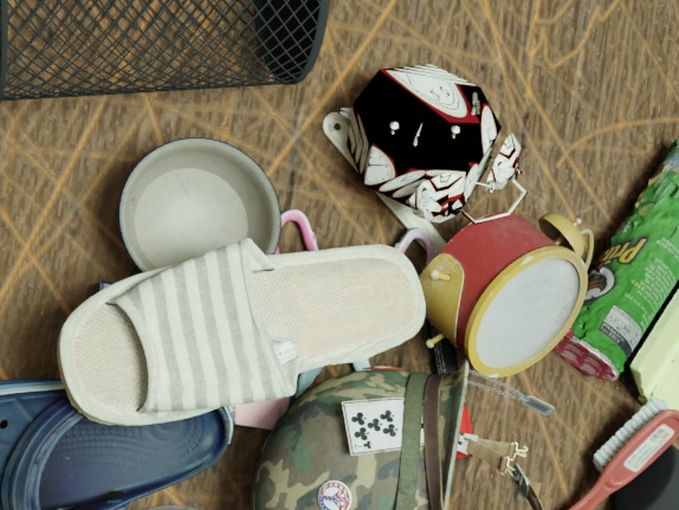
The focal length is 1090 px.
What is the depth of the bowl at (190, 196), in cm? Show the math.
Edges: (119, 205), (280, 205)
True size ~ 11.9 cm
Size in the image = 280 - 119 = 161 px
Distance = focal length * true size / size in the image = 1090 * 11.9 / 161 = 80.6 cm
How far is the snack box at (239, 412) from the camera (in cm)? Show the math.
Edges: (96, 286), (286, 409)
True size ~ 17.0 cm
Size in the image = sqrt((286 - 96)**2 + (409 - 286)**2) = 226 px
Distance = focal length * true size / size in the image = 1090 * 17.0 / 226 = 82.0 cm
